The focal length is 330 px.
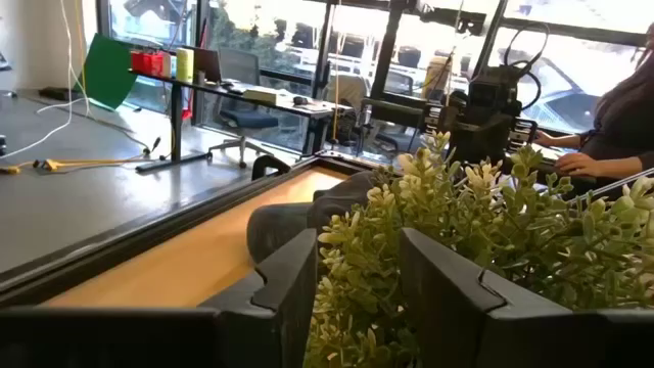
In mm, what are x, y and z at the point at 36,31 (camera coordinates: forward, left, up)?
(4331, 3878, 2070)

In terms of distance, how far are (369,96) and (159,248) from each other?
42.39 inches

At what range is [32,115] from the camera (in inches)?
155.27

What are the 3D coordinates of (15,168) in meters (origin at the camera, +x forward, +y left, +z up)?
(2.598, 2.492, 0.158)

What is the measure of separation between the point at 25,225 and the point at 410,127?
7.562 feet

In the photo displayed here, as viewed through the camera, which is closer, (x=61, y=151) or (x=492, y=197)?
(x=492, y=197)

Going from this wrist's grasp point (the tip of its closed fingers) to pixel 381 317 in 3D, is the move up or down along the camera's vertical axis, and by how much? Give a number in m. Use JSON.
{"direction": "down", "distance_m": 0.035}

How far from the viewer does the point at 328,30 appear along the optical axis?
343.3 centimetres

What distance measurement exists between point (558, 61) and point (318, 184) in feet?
11.51

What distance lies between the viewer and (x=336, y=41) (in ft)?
11.33

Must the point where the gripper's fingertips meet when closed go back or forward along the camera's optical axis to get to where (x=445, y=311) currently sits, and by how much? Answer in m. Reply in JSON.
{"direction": "back", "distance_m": 0.036}

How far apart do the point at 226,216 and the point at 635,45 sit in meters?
4.01

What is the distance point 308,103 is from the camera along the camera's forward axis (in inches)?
97.28

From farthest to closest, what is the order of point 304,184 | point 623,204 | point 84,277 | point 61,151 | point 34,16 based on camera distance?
point 34,16 → point 61,151 → point 304,184 → point 84,277 → point 623,204

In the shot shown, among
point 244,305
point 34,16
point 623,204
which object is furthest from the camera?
point 34,16

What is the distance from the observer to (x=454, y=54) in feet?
4.57

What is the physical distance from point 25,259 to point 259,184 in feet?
6.06

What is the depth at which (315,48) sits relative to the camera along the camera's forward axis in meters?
3.55

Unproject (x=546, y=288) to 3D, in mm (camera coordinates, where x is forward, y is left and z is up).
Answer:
(124, -82, -38)

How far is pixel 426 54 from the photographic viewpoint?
56.41 inches

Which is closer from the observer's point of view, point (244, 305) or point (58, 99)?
point (244, 305)

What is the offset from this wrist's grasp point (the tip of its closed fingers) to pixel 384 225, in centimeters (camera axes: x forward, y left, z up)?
(3.2, -1.3, 0.3)

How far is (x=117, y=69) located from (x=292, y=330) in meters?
5.31

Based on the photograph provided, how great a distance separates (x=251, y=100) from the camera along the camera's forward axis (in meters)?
2.34

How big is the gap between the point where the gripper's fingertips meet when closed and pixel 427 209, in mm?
40

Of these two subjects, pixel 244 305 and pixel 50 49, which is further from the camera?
pixel 50 49

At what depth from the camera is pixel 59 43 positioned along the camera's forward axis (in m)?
4.45
